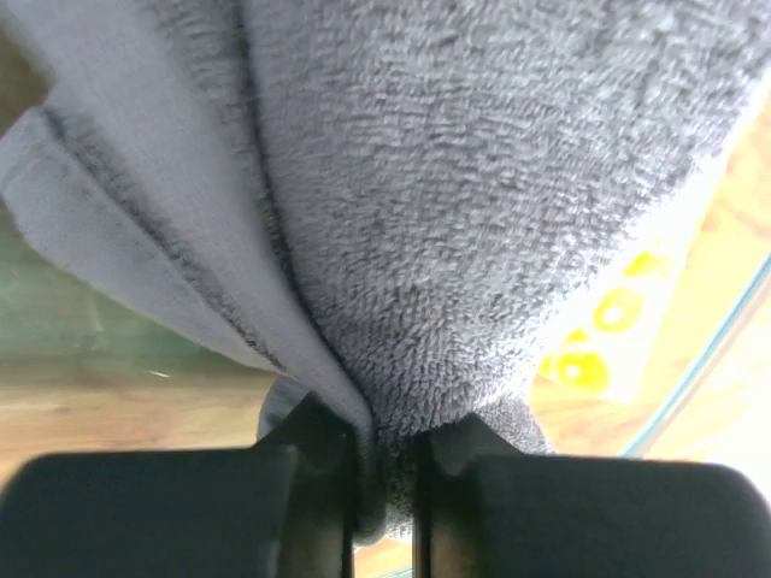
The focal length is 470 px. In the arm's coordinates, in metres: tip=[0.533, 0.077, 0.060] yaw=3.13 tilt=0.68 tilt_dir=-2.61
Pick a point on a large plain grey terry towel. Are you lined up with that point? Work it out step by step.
Large plain grey terry towel: pixel (370, 198)
Where the gripper would land if lowered straight down: (326, 298)
Offset right in the image ~ -0.025 m (as if seen from straight overhead; perspective puts the point's pixel right of the landing spot)
Offset up in the image ~ 0.066 m
Image right, in the arm's axes = (cos(yaw), sin(yaw)) = (cos(3.13), sin(3.13)) = (-1.000, 0.012)
Image up, in the arm's axes = (-sin(yaw), cos(yaw)) = (-0.012, -1.000)
Move = offset right * image right + offset up * image up = -0.025 * (-1.000, 0.012) + 0.066 * (-0.012, -1.000) = (0.024, -0.066) m
Target = tip + move = (0.533, 0.077) + (0.024, -0.066) = (0.557, 0.011) m
Distance to move = sqrt(0.024**2 + (-0.066)**2) = 0.070 m
Lined up (within 0.02 m)? 0.070 >= 0.02, so no
